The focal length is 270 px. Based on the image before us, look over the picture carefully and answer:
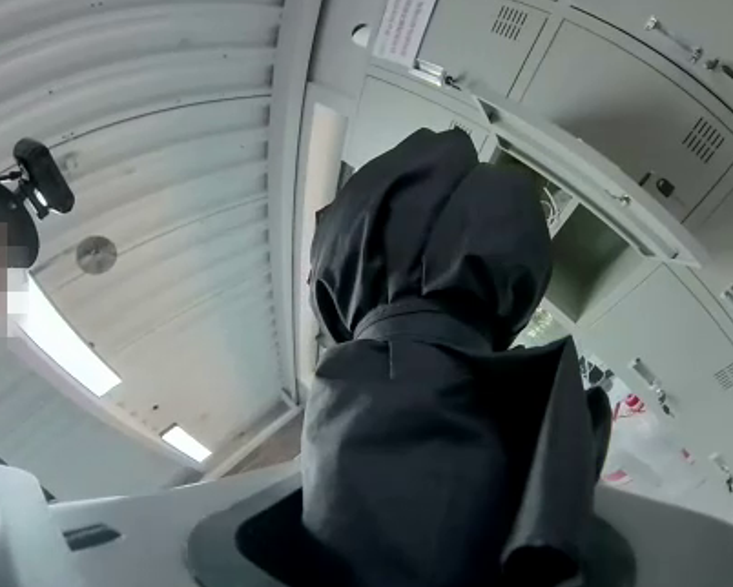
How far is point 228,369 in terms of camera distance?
2.792 m

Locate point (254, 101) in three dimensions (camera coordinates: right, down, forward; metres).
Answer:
(-0.687, -1.140, 1.456)

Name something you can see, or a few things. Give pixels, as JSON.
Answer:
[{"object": "umbrella", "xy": [431, 454]}]

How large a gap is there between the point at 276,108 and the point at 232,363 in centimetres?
241.5

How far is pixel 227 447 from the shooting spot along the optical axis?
11.101 feet

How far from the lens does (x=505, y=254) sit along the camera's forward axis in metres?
0.103

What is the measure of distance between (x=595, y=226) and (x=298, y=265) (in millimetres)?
2064

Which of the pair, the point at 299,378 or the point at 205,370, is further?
the point at 299,378

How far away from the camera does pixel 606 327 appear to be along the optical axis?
50.5cm

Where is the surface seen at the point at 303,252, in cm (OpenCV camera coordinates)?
(-50.2, -32.8, 220.2)

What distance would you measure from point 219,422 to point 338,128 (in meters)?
3.441

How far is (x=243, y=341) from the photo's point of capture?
9.039 feet

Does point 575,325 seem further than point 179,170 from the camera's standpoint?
No

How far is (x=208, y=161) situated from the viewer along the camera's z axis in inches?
59.98

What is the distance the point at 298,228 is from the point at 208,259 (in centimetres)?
70.0

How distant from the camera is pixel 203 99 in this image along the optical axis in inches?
49.00

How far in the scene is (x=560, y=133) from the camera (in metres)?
0.300
